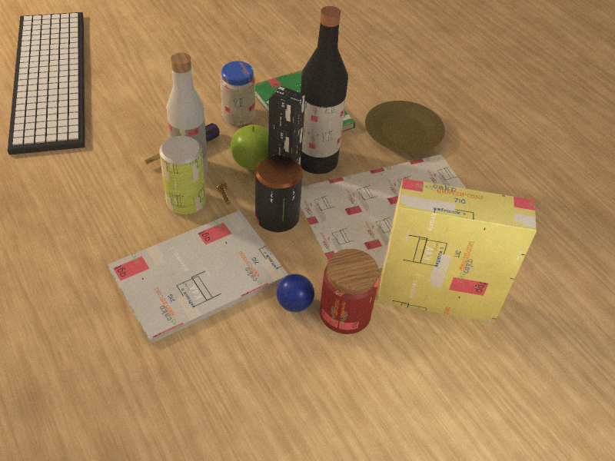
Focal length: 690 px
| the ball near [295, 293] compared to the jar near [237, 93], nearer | ball |
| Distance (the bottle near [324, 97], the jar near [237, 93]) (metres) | 0.21 |
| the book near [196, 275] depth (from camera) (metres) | 1.06 |
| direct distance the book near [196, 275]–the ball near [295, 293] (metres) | 0.17 |
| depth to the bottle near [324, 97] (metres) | 1.11 |
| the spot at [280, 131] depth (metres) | 1.12 |
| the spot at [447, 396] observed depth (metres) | 0.96 |
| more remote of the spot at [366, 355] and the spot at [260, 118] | spot at [260, 118] |
